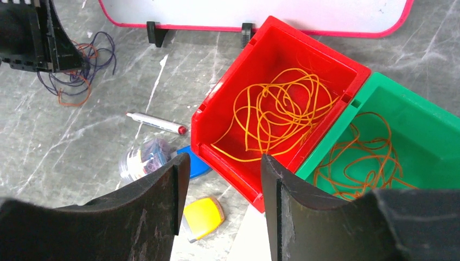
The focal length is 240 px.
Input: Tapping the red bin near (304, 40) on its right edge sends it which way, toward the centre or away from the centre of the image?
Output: toward the centre
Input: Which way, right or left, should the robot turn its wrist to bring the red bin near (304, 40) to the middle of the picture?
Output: right
